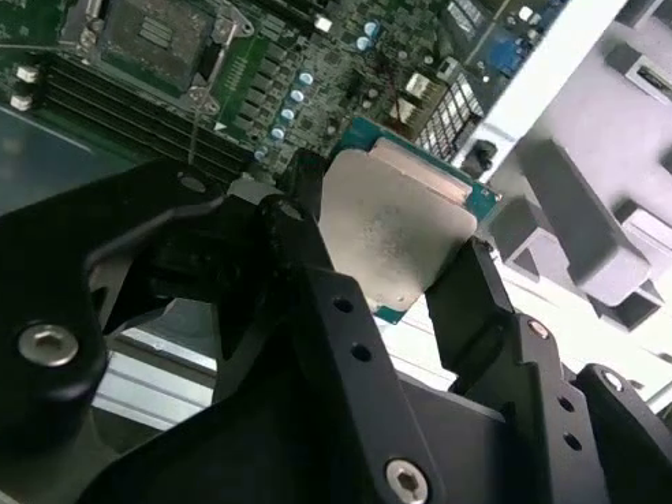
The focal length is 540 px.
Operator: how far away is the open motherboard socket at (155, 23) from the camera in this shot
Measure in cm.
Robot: Looks like 32 centimeters.
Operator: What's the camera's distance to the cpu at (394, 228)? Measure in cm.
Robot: That's 14 centimeters.
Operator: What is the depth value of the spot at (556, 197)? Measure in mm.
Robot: I'd estimate 328 millimeters.
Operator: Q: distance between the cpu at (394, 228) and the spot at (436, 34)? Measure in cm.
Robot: It comes to 22 centimeters.
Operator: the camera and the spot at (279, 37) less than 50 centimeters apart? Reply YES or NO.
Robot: YES
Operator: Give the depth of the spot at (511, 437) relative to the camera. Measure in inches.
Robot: It's 3 inches away.
